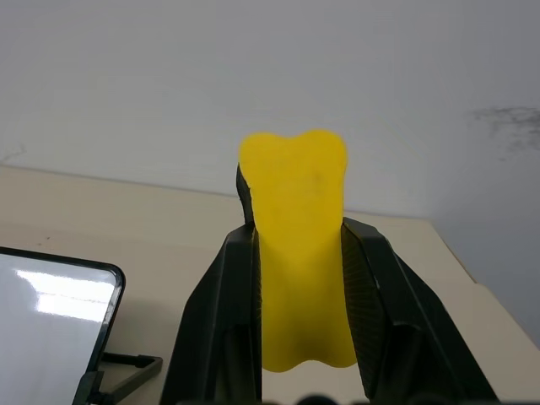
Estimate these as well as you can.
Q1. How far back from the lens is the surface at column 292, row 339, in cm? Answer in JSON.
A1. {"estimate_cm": 9.3}

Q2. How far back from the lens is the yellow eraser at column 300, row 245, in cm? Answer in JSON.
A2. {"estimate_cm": 9.3}

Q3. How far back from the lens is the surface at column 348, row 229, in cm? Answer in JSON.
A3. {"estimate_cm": 9.0}

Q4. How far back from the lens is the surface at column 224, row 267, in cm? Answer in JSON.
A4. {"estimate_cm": 7.3}

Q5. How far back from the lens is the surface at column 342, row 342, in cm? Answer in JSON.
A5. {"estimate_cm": 9.3}

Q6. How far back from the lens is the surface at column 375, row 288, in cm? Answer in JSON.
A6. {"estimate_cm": 6.6}

